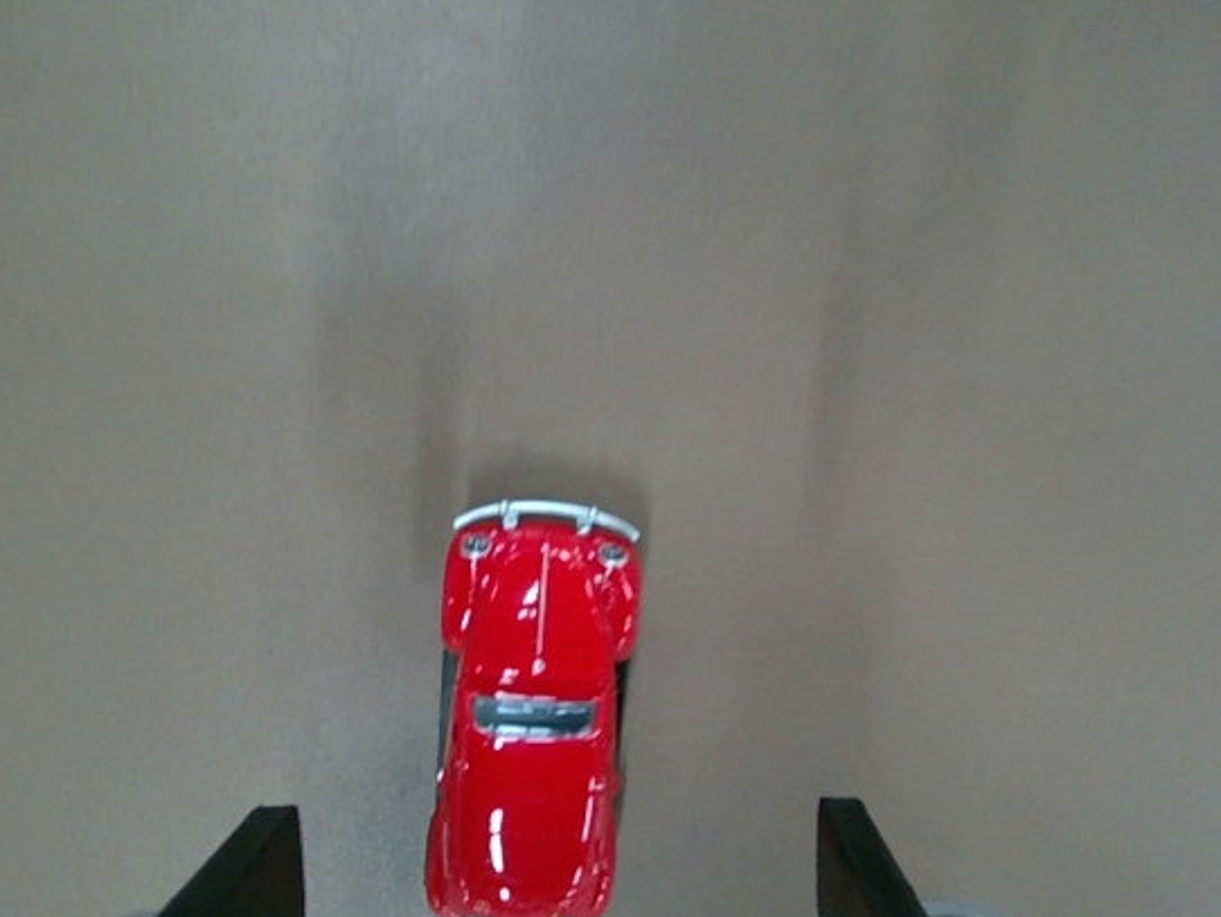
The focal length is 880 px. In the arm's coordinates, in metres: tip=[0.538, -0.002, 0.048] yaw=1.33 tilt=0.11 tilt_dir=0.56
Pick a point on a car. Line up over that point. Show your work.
Car: pixel (539, 575)
Where the gripper would land: (562, 749)
Error right in the image ≈ -0.004 m
Error up in the image ≈ 0.037 m
Image right, in the arm's axes = (cos(yaw), sin(yaw)) = (cos(1.33), sin(1.33)) = (0.238, 0.971)
Image up, in the arm's axes = (-sin(yaw), cos(yaw)) = (-0.971, 0.238)
Move = error right * image right + error up * image up = -0.004 * (0.238, 0.971) + 0.037 * (-0.971, 0.238) = (-0.037, 0.005) m
Goal = tip + move = (0.538, -0.002) + (-0.037, 0.005) = (0.501, 0.003) m
Distance to move = sqrt((-0.037)^2 + 0.005^2) = 0.037 m
Lined up to begin with (within 0.02 m)? 0.037 >= 0.02, so no
